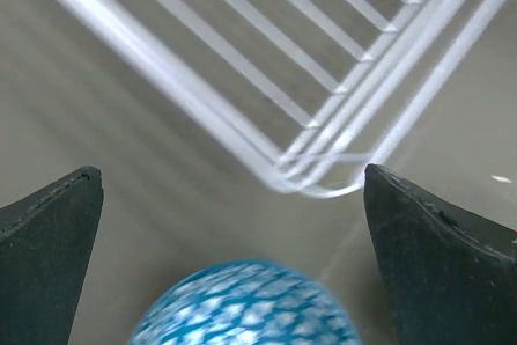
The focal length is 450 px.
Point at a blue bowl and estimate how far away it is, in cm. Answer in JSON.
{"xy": [246, 327], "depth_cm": 25.8}
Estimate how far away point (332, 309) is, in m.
0.223
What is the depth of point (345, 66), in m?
0.317
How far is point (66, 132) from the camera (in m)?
0.282
